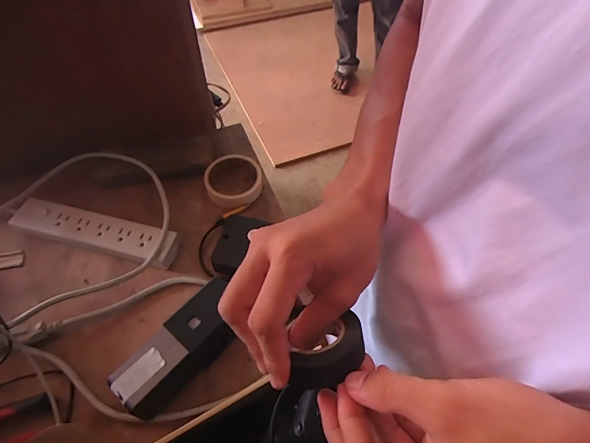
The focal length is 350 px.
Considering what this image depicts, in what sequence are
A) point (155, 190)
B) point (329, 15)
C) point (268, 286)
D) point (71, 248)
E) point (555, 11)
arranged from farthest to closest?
point (329, 15)
point (155, 190)
point (71, 248)
point (268, 286)
point (555, 11)

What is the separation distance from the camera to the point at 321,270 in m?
0.23

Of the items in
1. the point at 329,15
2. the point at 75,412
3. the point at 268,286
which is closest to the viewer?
the point at 268,286

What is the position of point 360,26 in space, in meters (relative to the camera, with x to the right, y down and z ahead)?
(0.371, -1.106, 2.011)

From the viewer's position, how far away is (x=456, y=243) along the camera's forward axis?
0.773ft

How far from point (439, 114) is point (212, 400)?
375 millimetres

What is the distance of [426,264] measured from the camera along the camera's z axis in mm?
260

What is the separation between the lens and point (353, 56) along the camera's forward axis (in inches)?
79.70

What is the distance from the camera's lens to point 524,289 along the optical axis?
8.10 inches

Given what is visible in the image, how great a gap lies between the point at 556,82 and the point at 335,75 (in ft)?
6.91

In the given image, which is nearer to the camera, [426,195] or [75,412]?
[426,195]

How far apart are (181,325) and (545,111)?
0.38 metres

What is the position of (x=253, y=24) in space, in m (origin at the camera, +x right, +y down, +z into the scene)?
(-0.288, -1.357, 2.445)

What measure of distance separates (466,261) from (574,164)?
8.6 cm

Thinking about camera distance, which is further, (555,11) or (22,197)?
(22,197)

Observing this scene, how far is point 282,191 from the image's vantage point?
163.2 centimetres

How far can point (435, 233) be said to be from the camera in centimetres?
25.5

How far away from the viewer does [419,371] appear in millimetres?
271

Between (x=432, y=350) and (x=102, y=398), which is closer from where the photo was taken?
(x=432, y=350)

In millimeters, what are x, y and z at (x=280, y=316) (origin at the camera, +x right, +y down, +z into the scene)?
(-8, 56, 209)

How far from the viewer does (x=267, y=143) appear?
5.956ft

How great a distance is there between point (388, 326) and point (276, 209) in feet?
1.02

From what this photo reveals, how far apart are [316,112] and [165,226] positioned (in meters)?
1.68
